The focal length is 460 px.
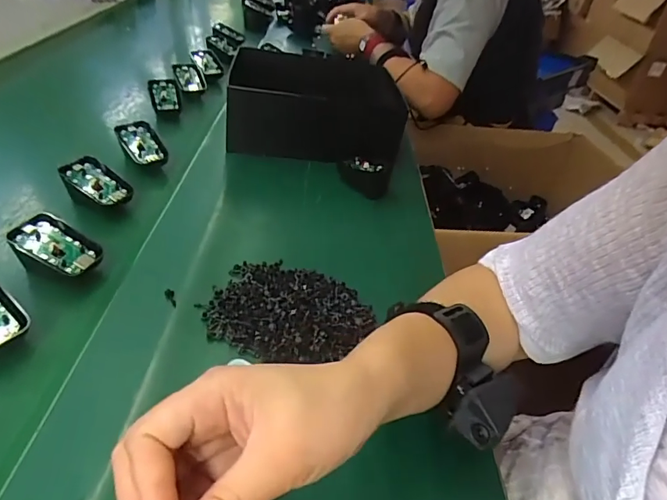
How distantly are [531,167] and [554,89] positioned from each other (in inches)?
17.51

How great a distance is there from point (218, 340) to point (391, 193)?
0.989ft

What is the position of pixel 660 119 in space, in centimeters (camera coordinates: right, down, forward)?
(145.0, -57.9, 205.3)

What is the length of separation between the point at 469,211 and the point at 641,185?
0.766m

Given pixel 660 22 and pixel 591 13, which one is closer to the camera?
pixel 660 22

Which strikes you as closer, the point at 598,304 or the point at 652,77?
the point at 598,304

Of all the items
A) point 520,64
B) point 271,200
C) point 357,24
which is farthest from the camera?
point 520,64

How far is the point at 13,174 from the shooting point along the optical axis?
4.282 ft

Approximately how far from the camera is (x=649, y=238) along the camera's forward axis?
245 mm

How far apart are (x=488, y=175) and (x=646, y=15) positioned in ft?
5.015

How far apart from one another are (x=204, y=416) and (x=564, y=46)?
2724 mm

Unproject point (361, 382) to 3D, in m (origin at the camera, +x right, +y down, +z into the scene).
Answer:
(0.014, 0.064, 0.222)

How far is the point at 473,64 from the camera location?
816 mm

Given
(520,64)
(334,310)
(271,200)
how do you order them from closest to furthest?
(334,310) → (271,200) → (520,64)

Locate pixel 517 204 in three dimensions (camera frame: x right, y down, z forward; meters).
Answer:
(0.429, -0.106, 1.073)

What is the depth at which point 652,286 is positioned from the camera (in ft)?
0.788

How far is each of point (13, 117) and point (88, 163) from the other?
935 millimetres

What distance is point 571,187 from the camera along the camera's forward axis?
3.503 ft

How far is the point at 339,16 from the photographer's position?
3.191 ft

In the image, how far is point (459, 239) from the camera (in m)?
0.664

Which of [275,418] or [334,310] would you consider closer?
[275,418]

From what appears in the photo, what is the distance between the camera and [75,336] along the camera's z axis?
0.364 metres

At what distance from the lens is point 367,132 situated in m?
0.636
